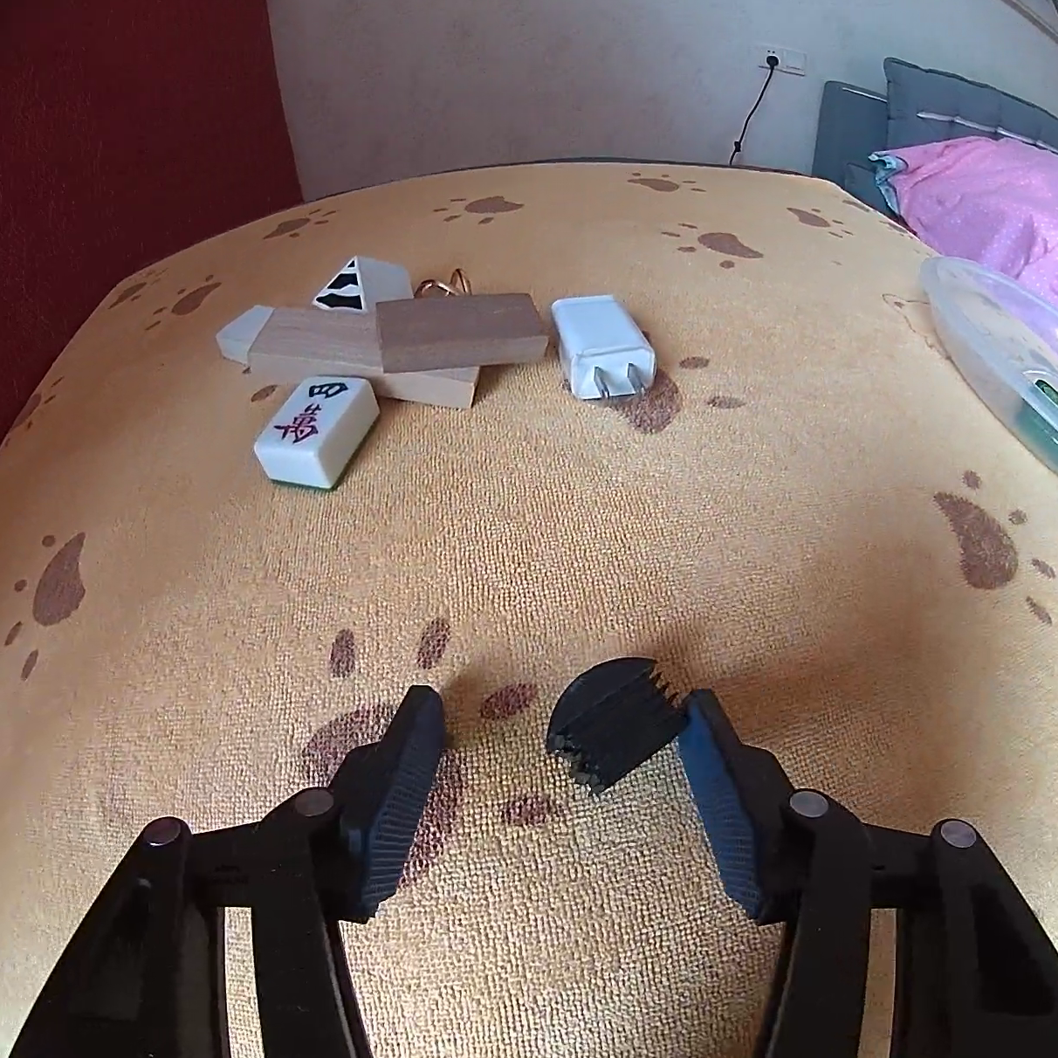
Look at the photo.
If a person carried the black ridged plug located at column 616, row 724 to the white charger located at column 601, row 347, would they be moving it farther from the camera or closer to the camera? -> farther
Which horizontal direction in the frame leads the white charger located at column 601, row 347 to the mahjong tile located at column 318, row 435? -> left
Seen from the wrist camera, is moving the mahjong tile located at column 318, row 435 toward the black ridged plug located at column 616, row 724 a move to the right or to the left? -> right
